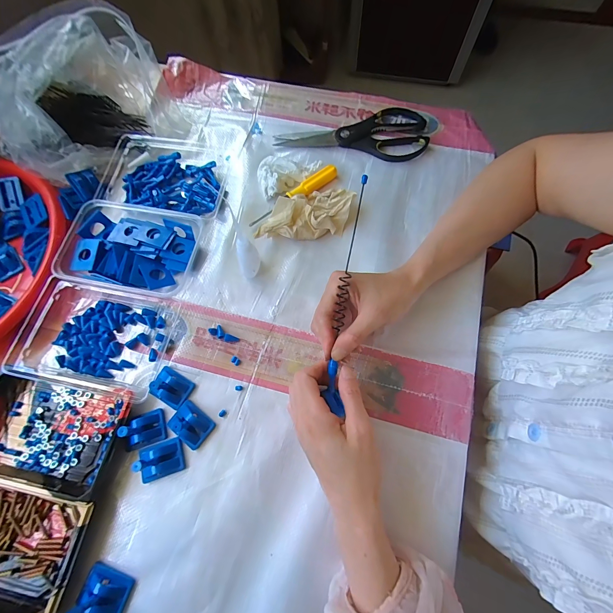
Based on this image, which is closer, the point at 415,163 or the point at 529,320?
the point at 529,320

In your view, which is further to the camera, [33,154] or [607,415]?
[33,154]

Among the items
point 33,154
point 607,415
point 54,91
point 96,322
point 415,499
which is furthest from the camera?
point 54,91

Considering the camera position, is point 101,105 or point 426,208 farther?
point 101,105

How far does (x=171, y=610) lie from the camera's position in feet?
0.920

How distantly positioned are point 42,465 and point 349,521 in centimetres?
32.7

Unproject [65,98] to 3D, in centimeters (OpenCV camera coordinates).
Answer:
(-37.3, -32.2, 46.4)

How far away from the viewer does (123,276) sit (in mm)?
374

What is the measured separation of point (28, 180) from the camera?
0.417m

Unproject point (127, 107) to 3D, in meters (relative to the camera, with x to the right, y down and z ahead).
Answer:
(-0.282, -0.314, 0.472)

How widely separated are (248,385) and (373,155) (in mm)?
369

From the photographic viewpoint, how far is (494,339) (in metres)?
0.369

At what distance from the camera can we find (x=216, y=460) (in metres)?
0.321

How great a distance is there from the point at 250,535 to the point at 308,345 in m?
0.198

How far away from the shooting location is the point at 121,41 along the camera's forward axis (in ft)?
1.436

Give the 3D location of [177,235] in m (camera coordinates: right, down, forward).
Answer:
(-0.172, -0.096, 0.401)

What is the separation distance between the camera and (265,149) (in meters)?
0.455

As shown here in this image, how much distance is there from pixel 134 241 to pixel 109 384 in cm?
17.9

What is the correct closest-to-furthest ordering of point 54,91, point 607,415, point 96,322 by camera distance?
point 607,415 → point 96,322 → point 54,91

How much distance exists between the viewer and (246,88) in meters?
0.494

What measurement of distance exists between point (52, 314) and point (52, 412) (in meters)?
0.122

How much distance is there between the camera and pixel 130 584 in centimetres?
28.8

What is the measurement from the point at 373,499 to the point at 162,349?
0.278m
